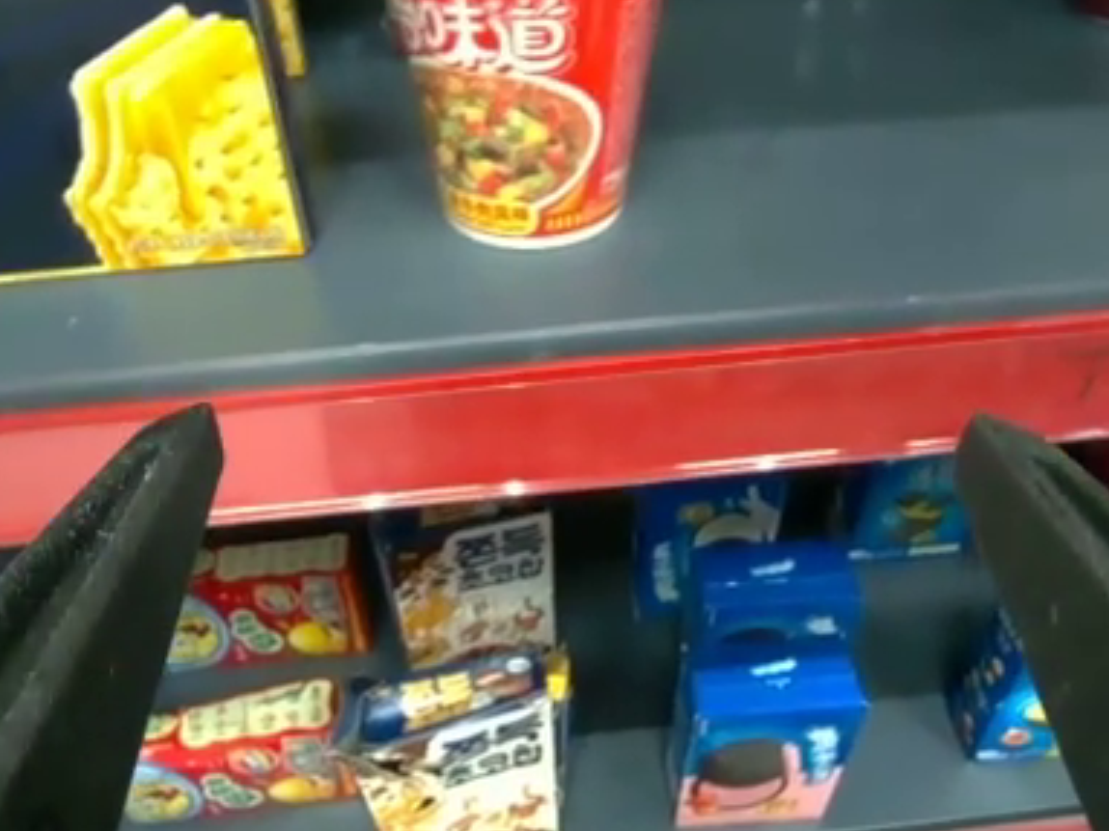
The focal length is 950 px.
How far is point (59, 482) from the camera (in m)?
0.296
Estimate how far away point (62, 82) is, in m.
0.275
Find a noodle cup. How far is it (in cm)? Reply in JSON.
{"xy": [522, 33], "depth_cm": 26.5}
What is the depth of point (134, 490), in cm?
10.6
